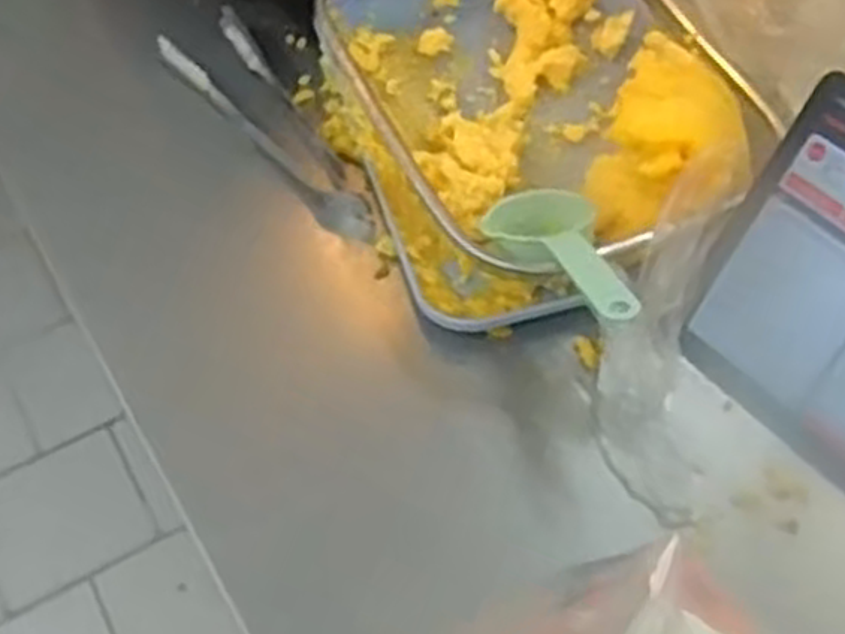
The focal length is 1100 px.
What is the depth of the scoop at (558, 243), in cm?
57.6
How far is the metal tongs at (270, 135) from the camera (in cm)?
68.5
